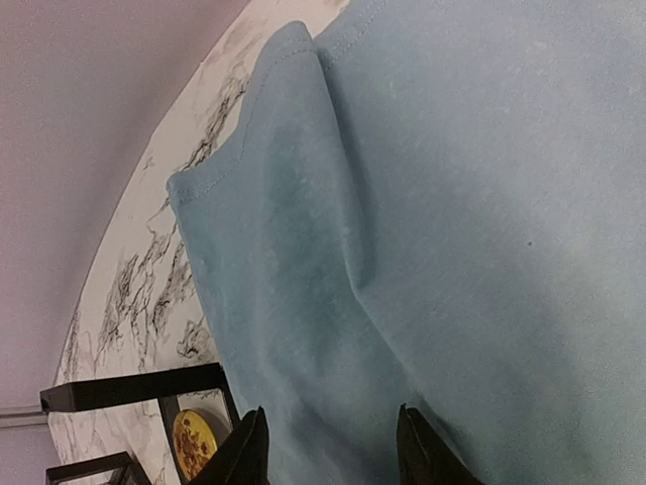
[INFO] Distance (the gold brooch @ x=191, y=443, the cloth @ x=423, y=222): 0.15 m
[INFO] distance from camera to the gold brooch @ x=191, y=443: 0.14 m
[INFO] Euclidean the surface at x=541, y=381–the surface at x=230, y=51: 0.24 m
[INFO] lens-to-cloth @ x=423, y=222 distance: 0.11 m
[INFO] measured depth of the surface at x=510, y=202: 0.10 m
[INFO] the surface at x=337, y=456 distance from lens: 0.11 m
